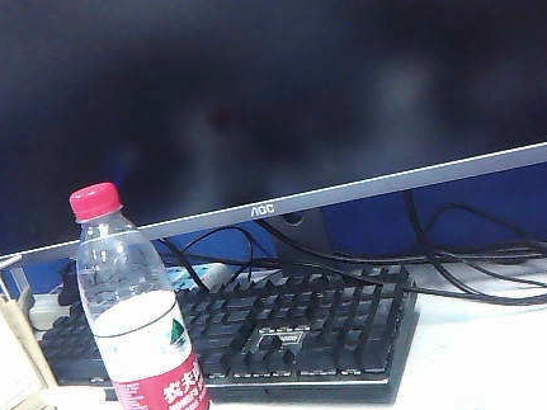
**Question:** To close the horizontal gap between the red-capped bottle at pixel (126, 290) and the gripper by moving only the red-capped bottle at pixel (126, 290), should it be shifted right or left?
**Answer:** Right.

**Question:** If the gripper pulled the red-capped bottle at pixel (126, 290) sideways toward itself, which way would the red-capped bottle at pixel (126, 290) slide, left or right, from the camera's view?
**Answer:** Right.

